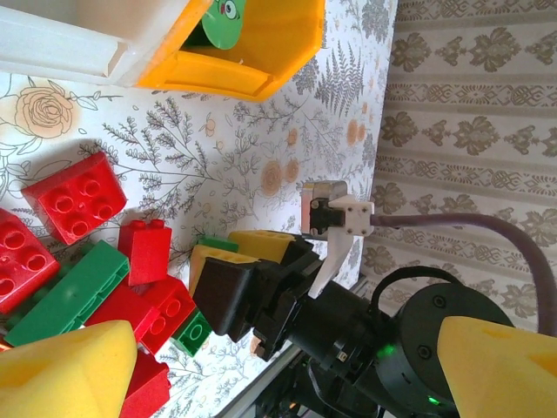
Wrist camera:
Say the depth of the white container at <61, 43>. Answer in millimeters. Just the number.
141
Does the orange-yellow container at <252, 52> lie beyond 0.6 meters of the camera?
No.
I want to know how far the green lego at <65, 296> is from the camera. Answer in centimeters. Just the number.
17.5
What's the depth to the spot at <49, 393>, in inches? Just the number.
2.4
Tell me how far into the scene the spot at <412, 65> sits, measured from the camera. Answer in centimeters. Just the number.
63.0
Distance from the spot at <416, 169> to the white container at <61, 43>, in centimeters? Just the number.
63.0
